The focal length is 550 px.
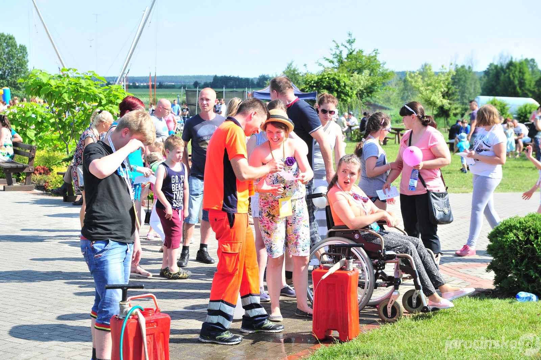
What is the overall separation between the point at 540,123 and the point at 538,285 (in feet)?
28.4

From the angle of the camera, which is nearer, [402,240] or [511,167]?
[402,240]

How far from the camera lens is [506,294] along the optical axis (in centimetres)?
582

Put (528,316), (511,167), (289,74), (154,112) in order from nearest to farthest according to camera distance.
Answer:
(528,316)
(154,112)
(511,167)
(289,74)

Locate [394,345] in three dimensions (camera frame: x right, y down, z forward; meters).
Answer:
(0.94, 1.26, 4.21)

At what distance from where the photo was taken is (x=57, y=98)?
13945mm

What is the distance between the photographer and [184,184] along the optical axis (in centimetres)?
680

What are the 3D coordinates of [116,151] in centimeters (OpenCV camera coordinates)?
(-97, -18, 348)

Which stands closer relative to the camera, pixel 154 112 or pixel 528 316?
pixel 528 316

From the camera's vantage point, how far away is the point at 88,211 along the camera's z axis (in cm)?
356

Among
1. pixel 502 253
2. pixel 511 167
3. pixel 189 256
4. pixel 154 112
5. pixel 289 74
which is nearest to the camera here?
pixel 502 253

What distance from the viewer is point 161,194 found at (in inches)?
254

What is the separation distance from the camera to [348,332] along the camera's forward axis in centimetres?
439

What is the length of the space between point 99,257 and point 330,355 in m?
1.81

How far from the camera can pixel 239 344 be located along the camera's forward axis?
4.46 m

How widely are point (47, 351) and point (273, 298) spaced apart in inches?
74.9

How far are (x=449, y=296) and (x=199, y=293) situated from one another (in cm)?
260

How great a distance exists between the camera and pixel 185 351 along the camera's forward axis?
14.0 ft

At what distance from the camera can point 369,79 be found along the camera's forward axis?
57094 millimetres

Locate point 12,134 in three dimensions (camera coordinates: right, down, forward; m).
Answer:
(-7.38, -1.31, 15.76)

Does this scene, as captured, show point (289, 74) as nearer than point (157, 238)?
No

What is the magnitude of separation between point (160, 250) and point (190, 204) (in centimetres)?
81

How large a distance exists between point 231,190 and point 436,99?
51.2 metres
